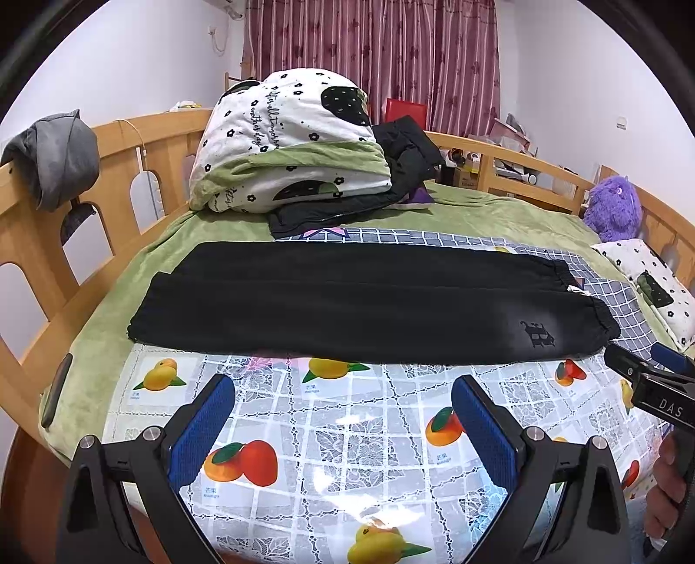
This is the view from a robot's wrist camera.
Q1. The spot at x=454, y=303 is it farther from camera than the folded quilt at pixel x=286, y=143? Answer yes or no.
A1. no

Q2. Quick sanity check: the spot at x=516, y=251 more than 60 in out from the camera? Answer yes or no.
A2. no

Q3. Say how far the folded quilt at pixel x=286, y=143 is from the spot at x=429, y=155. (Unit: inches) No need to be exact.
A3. approx. 19 in

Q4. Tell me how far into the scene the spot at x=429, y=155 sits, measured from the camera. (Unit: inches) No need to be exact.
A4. approx. 30 in

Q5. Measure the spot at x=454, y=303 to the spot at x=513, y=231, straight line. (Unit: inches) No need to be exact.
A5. approx. 23 in

